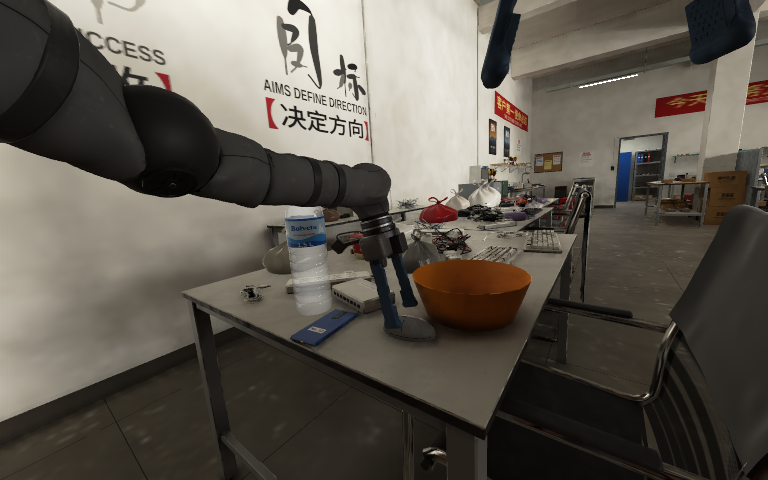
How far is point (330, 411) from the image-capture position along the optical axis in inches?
53.62

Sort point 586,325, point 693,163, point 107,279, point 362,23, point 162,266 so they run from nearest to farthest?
point 107,279
point 162,266
point 586,325
point 362,23
point 693,163

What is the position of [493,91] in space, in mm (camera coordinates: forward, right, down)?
(6420, 2452, -3325)

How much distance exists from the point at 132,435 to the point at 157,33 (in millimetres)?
2105

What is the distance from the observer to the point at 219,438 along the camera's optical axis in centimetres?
102.4

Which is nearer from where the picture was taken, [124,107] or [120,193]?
[124,107]

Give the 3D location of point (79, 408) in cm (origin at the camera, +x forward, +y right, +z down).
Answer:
(148.0, -157.2, 87.0)

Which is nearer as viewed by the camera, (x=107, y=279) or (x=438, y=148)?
(x=107, y=279)

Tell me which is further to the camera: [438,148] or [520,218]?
[438,148]

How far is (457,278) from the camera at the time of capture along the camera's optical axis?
77.9 cm

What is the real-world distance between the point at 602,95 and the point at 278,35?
32.868 feet

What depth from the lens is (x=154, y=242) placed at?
169.5 cm

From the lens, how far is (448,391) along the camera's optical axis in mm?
417

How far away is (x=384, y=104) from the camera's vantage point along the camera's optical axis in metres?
3.346

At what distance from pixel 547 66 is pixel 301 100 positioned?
714.9 cm

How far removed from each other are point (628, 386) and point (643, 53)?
1052.2 cm

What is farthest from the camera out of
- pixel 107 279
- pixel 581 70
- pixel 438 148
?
pixel 581 70

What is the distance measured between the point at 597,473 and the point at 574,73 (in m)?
11.337

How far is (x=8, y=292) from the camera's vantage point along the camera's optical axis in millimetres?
1285

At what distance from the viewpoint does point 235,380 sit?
1636mm

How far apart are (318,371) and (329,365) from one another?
1299 millimetres

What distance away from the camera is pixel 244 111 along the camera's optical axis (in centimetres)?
206.8

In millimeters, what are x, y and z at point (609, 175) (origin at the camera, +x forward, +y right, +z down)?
(8753, 6883, -1969)
